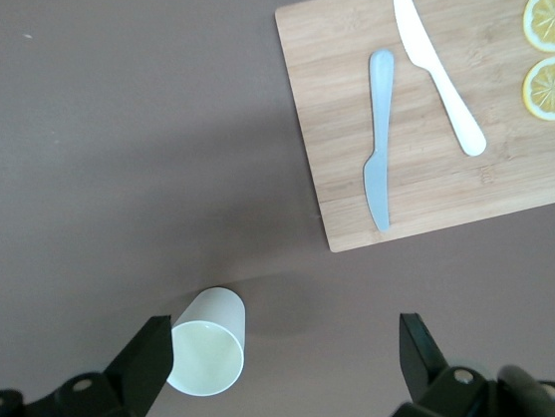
- fingertip aim correction toward the wooden cutting board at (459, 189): right: 16.2 centimetres, up: 2.5 centimetres
- fingertip plane to the wooden cutting board: 22.5 centimetres
